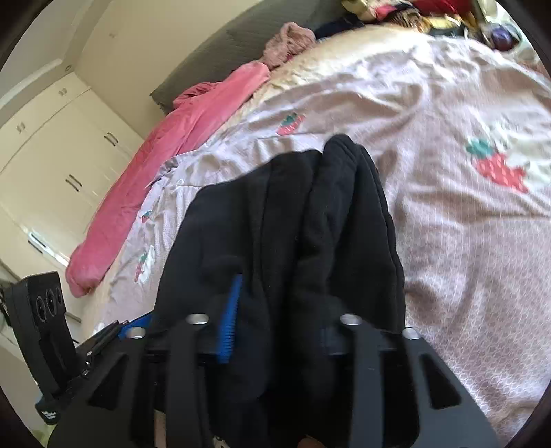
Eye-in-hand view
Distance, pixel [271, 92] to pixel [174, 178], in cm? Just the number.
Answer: 47.0
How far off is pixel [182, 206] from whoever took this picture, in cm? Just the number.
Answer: 42.2
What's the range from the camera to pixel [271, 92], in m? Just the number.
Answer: 0.678
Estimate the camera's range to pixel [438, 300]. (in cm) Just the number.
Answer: 9.3
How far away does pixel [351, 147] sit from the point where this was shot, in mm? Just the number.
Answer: 157
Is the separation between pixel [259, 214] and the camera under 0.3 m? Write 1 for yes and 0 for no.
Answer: 1
